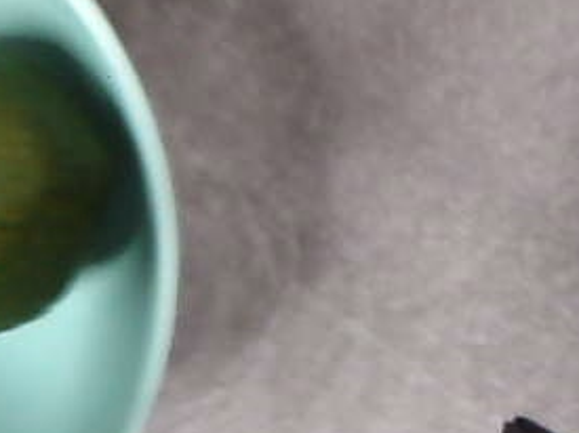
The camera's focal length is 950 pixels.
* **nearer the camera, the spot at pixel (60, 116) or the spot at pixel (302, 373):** The spot at pixel (60, 116).
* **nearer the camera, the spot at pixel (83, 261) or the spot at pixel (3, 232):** The spot at pixel (3, 232).
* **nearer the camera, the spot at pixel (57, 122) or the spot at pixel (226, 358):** The spot at pixel (57, 122).
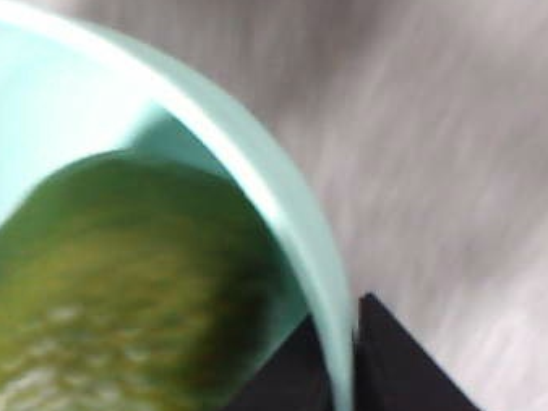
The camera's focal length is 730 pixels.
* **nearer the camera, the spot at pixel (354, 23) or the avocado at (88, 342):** The avocado at (88, 342).
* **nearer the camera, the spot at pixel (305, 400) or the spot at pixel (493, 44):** The spot at pixel (305, 400).
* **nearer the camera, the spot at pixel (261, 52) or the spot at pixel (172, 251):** The spot at pixel (172, 251).
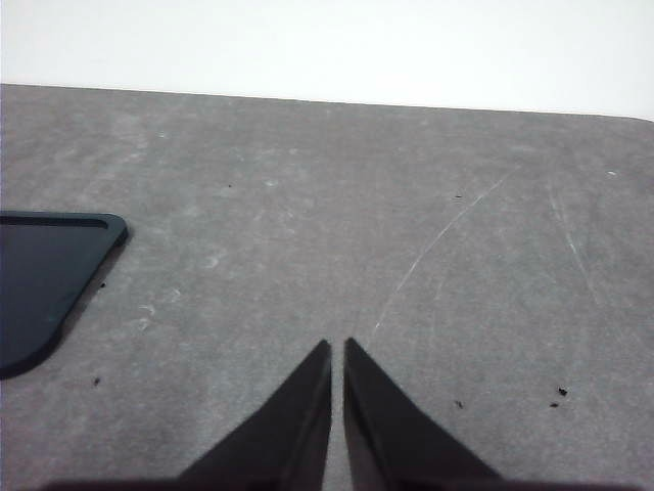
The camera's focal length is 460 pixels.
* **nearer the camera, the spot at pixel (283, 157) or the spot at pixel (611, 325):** The spot at pixel (611, 325).
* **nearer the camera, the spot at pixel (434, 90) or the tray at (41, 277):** The tray at (41, 277).
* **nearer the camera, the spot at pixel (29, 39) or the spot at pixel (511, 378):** The spot at pixel (511, 378).
